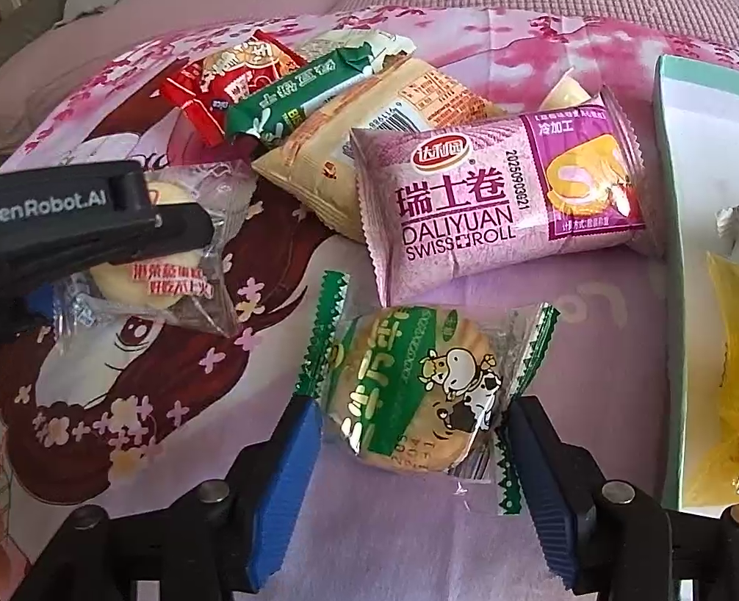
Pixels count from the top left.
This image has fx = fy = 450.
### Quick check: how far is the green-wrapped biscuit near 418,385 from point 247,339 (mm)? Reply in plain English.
About 79 mm, straight-line.

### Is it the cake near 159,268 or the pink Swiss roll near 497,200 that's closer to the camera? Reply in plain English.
That's the pink Swiss roll.

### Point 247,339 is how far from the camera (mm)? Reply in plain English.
The depth is 166 mm.

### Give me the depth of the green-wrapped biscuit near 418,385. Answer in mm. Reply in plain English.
The camera is 113 mm from the green-wrapped biscuit near 418,385.

